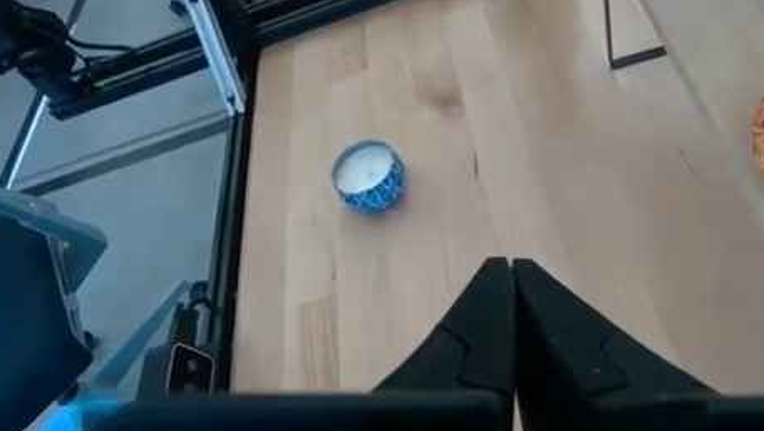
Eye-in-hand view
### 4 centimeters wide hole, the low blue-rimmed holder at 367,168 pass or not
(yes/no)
No

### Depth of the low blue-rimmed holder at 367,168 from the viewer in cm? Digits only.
47.3

